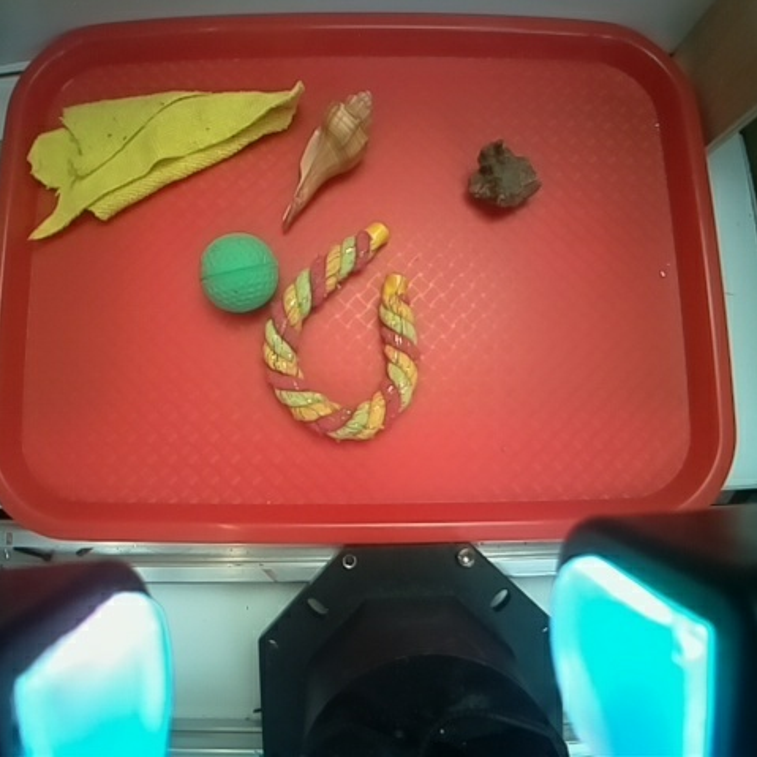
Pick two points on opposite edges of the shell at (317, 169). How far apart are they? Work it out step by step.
True size ≈ 8.0 cm
Endpoints: (282, 217), (371, 100)
Size in the image = √((371 - 282)² + (217 - 100)²) = 147 px
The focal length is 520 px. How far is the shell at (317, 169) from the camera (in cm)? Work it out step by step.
Depth = focal length · true size / size in the image = 520 · 8.0 / 147 = 28.3 cm
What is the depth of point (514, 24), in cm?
30.5
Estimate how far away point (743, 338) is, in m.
0.308
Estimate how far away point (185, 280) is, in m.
0.295
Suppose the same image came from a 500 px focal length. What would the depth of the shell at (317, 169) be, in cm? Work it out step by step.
Depth = focal length · true size / size in the image = 500 · 8.0 / 147 = 27.2 cm
